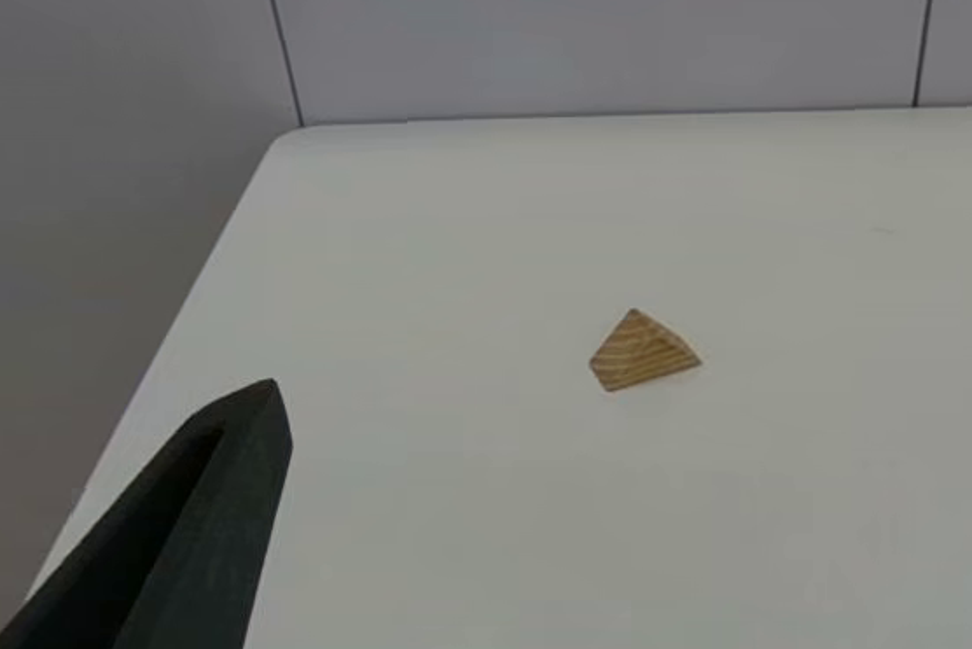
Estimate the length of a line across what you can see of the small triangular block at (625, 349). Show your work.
Real size ≈ 4.1 cm
Endpoints: (592, 359), (675, 334)
Apparent size = sqrt((675 - 592)^2 + (359 - 334)^2) = 87 px
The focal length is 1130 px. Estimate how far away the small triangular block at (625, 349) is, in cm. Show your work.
Depth = focal length * real size / apparent size = 1130 * 4.1 / 87 = 53.3 cm
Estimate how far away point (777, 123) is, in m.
0.711
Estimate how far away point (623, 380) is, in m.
0.517
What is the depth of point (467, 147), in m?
0.691
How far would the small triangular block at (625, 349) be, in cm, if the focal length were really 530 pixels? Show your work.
Depth = focal length * real size / apparent size = 530 * 4.1 / 87 = 25.0 cm
